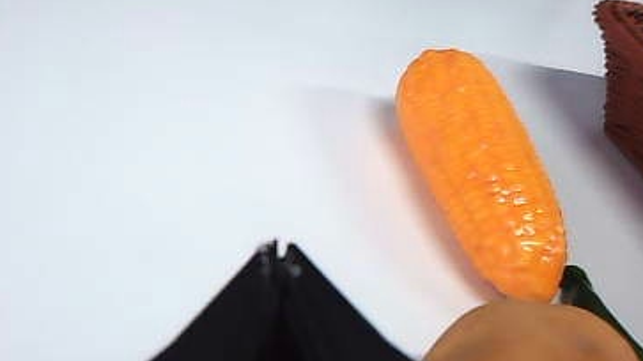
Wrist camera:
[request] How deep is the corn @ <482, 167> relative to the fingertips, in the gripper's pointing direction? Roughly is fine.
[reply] Counting only the direction the gripper points, the corn @ <482, 167> is ahead of the jaw tips by 17 cm.
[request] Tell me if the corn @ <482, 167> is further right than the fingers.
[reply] Yes.
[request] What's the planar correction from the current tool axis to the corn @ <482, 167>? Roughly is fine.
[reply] The alignment correction needed for the corn @ <482, 167> in the tool frame is 8 cm right and 6 cm down.
